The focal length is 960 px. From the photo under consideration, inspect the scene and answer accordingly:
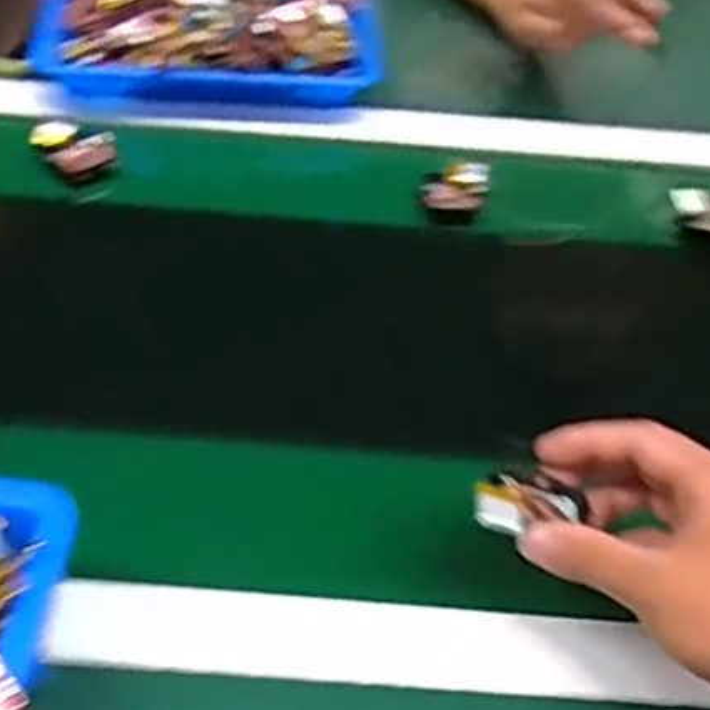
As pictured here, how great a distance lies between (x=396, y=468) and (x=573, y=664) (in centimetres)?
13.9

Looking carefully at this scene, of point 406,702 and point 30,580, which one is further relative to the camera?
point 406,702

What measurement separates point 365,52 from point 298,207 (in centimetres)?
15.3

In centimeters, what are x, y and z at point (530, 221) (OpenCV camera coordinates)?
(12.2, -8.8, 73.0)

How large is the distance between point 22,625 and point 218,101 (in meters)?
0.47

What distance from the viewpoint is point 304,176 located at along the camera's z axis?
691 millimetres

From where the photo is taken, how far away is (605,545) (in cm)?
38.1

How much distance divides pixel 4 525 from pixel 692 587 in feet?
0.88

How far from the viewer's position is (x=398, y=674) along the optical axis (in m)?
0.42

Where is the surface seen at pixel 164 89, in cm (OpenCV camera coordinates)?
(-13.6, -17.9, 71.3)

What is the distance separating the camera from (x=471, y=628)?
0.42m

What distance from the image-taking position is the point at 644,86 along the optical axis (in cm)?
101.4

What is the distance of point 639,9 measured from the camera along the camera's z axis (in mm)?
717

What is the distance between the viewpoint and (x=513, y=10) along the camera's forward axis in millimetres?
763

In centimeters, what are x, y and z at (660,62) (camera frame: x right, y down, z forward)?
(28.2, -26.1, 100.7)

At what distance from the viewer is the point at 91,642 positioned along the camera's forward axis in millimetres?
410

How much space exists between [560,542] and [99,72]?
1.635 ft

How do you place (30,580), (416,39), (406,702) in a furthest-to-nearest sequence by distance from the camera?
(416,39) → (406,702) → (30,580)

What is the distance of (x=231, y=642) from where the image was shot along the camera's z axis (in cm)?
41.9

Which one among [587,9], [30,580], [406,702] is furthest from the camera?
[587,9]

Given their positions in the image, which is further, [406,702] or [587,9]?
[587,9]

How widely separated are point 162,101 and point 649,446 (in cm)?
45.6
